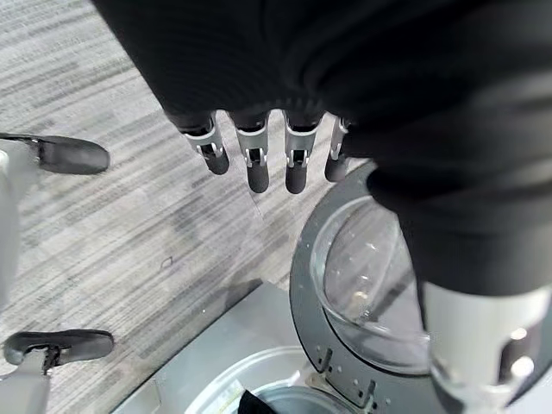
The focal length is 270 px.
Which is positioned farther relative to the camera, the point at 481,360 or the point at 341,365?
the point at 341,365

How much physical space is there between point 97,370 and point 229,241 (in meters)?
0.390

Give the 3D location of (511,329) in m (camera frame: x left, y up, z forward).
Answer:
(-0.054, -0.025, 0.063)

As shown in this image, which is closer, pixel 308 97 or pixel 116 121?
pixel 308 97

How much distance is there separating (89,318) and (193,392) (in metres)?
0.259

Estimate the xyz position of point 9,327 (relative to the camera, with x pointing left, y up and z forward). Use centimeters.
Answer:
(49.3, -19.0, 47.9)

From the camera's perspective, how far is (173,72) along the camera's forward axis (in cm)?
7.4

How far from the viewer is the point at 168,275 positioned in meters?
0.620

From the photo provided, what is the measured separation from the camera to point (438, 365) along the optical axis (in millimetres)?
82

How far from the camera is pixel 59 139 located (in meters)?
0.460

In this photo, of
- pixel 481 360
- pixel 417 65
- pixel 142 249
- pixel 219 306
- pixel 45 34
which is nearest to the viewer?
pixel 417 65

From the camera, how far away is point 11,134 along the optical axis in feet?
1.421

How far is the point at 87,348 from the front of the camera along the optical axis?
53.7 cm

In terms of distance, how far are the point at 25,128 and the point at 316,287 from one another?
563mm

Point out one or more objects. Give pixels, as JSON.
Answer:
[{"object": "glass door", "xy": [361, 285]}]

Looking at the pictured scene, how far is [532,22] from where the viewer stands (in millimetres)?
39

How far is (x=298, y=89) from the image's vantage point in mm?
69

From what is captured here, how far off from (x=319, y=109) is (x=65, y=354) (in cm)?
66.4
